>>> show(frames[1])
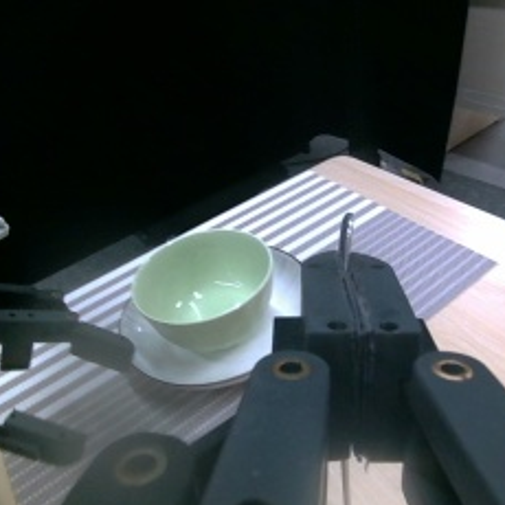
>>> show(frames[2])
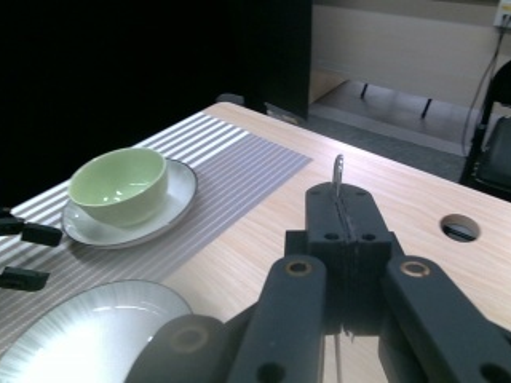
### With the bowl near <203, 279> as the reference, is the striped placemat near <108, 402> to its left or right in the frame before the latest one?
Left

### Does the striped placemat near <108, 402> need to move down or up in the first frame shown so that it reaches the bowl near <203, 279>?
Up

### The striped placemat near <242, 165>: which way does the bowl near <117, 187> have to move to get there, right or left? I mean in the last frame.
Right

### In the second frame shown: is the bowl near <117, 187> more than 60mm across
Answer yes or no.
Yes

